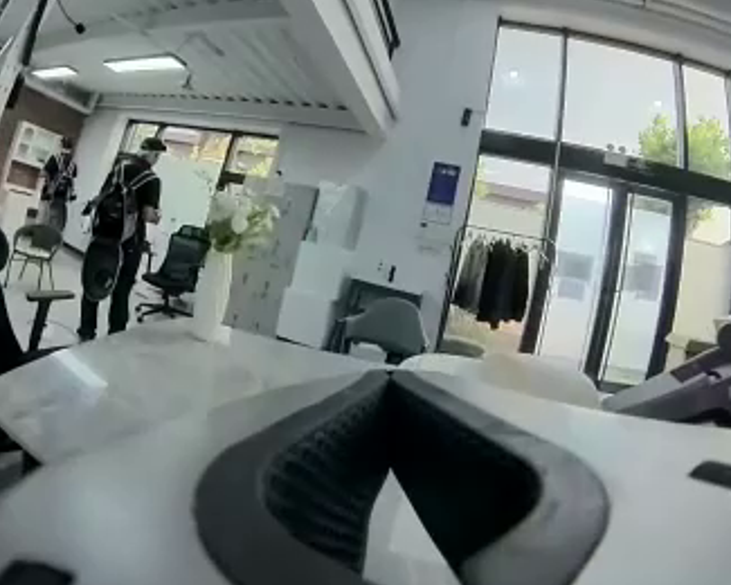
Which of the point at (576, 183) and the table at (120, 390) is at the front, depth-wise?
The table at (120, 390).
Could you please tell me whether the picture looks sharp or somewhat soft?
The picture looks somewhat soft, with fine details blurred.
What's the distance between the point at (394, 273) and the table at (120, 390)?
~3.17 m.
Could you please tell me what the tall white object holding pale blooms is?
It is a white vase with flowers in it.
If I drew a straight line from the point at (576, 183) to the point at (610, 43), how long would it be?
~2.13 m.
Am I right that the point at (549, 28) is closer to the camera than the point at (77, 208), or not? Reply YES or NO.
YES.
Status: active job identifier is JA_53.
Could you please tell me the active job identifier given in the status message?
JA_53
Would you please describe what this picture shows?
A wide, tilted view across a pale tabletop shows a dark gripper in front, a vase of flowers, chairs, a person wearing a backpack, a rack of dark clothes and tall glass doors.
